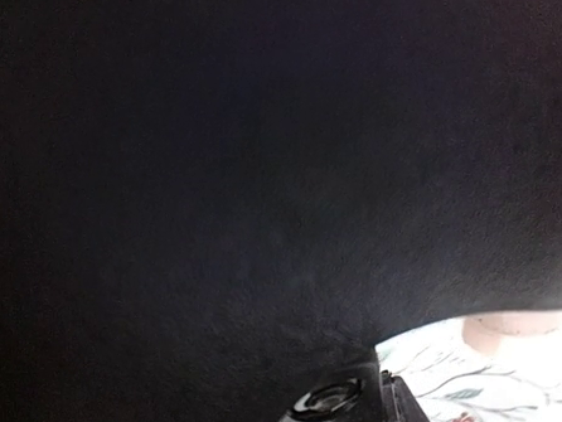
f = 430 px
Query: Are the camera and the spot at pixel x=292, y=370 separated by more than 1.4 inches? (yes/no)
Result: Yes.
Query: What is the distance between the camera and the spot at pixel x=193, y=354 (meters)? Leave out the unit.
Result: 0.050
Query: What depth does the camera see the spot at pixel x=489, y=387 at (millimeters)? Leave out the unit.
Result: 270
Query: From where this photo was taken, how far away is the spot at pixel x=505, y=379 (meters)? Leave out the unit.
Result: 0.267
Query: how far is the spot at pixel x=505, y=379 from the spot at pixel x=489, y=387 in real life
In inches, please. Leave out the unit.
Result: 0.5
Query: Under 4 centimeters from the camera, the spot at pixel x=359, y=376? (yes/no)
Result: No.
